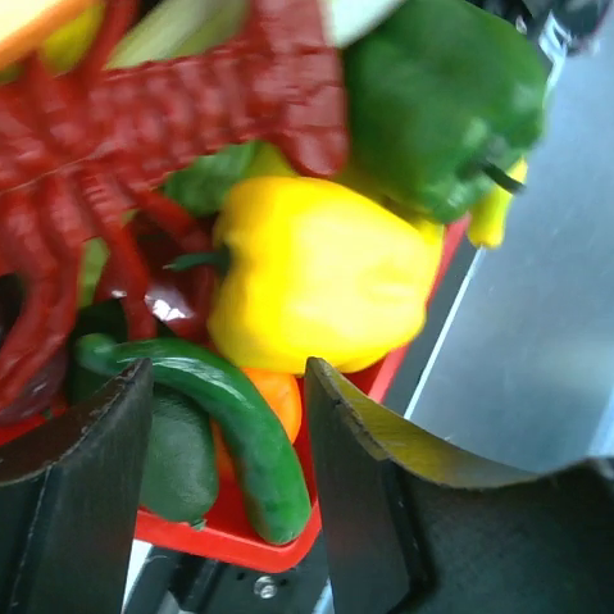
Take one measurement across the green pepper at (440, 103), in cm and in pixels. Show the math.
Physical size ≈ 7.9 cm
Opposite edges: (373, 31), (501, 169)
Apparent size = √((501 - 373)² + (169 - 31)²) = 188 px
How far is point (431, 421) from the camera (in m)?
0.417
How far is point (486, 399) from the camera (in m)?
0.453
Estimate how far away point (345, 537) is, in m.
0.096
